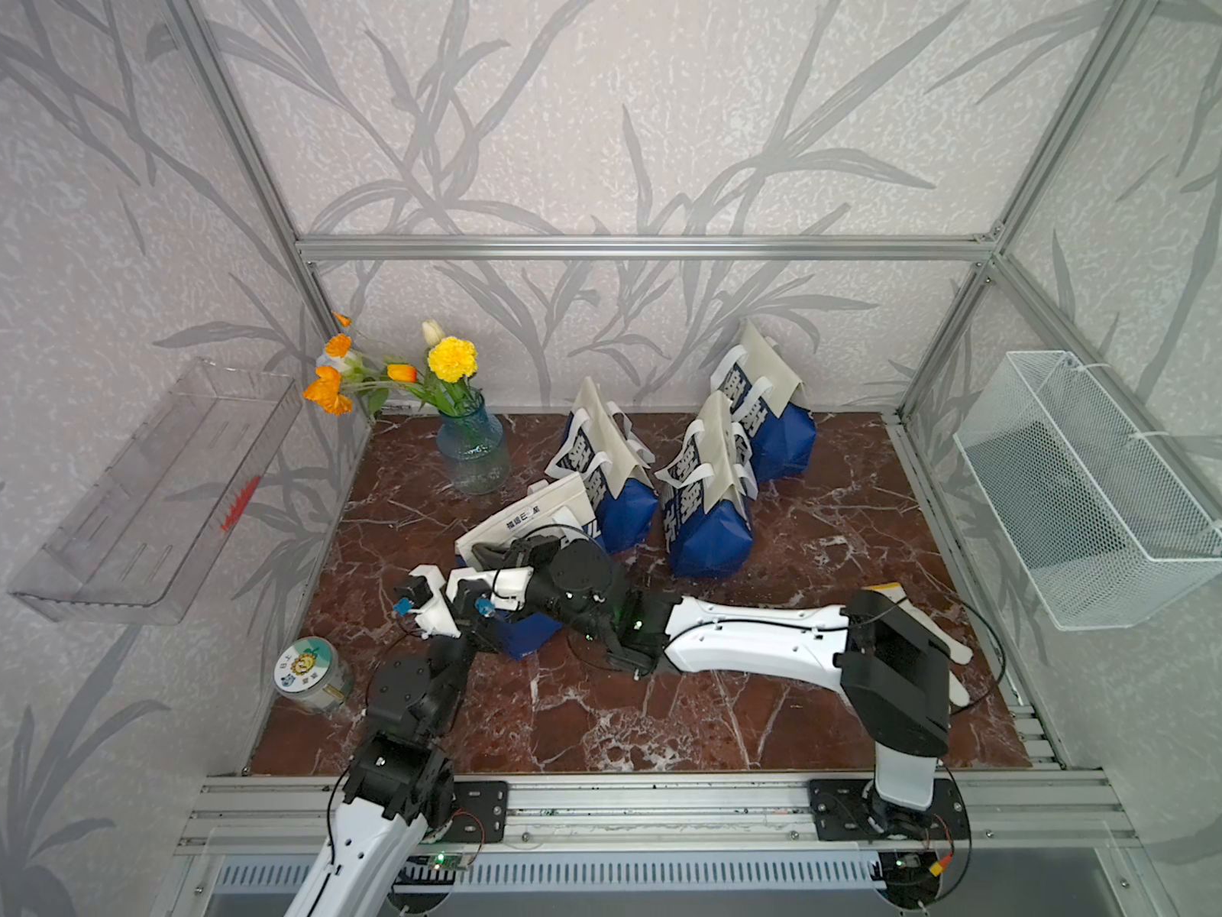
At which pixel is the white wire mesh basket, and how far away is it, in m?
(1049, 501), 1.071 m
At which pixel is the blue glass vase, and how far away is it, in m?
(473, 453), 1.010 m
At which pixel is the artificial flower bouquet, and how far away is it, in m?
(341, 372), 0.923 m
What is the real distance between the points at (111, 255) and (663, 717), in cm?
90.9
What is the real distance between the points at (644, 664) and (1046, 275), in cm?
87.3
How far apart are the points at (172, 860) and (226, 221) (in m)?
0.870
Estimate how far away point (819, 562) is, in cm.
100.0
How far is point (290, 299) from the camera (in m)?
0.987
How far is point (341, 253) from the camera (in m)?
0.957
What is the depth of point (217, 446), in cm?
75.0
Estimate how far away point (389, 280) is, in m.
1.028
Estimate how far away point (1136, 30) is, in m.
0.717
